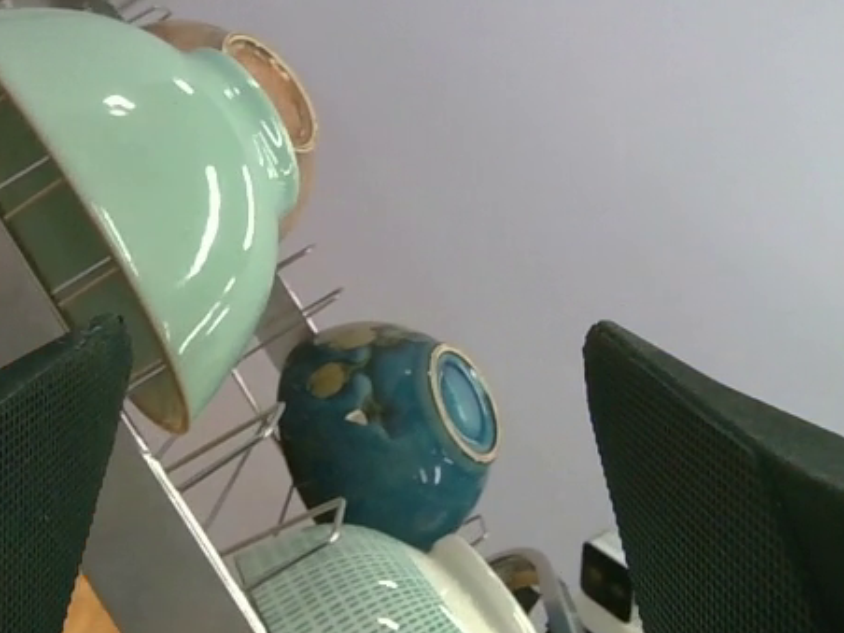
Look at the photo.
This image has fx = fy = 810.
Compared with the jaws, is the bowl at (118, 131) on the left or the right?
left
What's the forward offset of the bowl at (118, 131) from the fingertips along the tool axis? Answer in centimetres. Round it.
4
